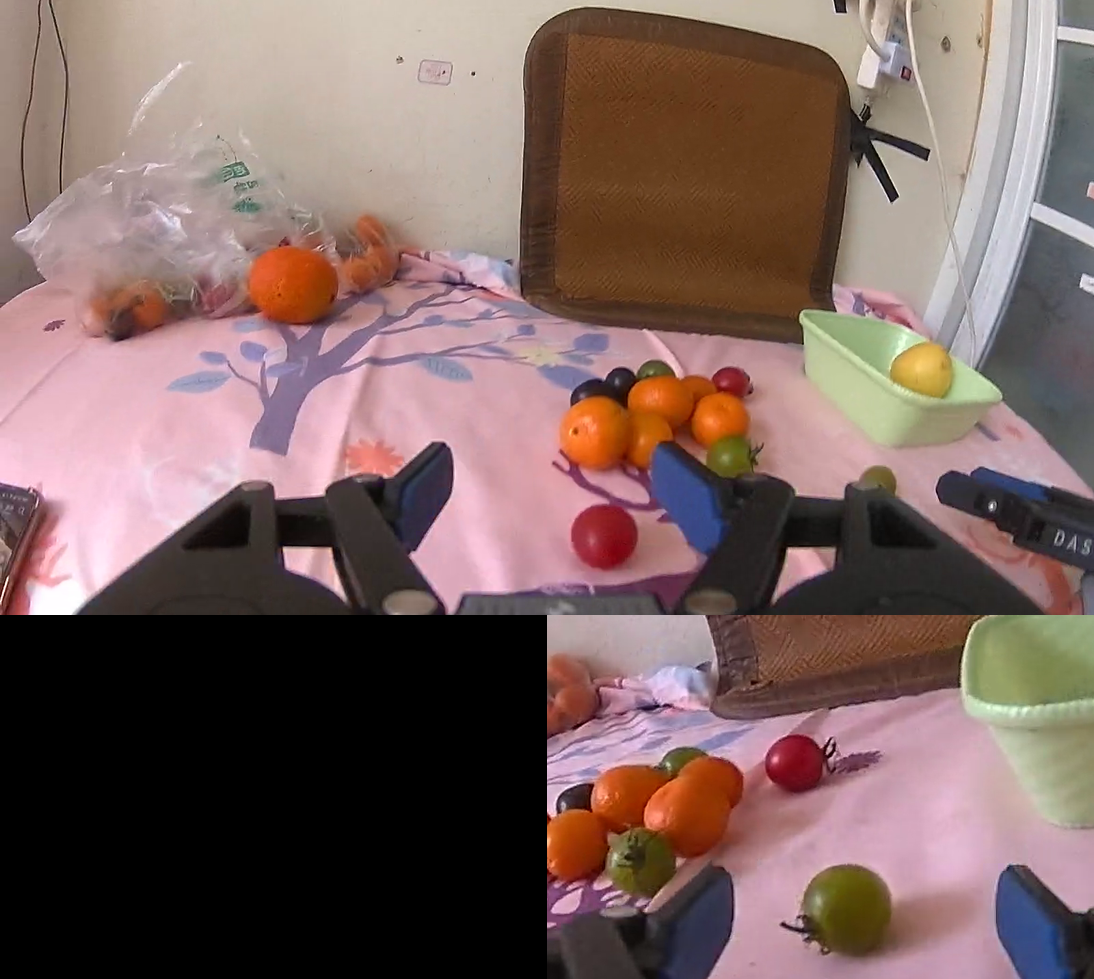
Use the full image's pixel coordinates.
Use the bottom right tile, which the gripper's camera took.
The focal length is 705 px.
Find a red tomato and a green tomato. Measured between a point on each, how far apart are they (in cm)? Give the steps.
Red tomato: at (796, 761), depth ≈ 32.9 cm
Green tomato: at (847, 907), depth ≈ 20.2 cm
Gap in the image plane ≈ 4.4 cm
Depth gap = 32.9 − 20.2 = 12.7 cm
Total distance = √(gap in the image plane² + depth gap²) = √(4.4² + 12.7²) = 13.4 cm
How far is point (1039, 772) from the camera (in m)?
0.231
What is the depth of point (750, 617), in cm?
56.3
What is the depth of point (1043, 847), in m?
0.236
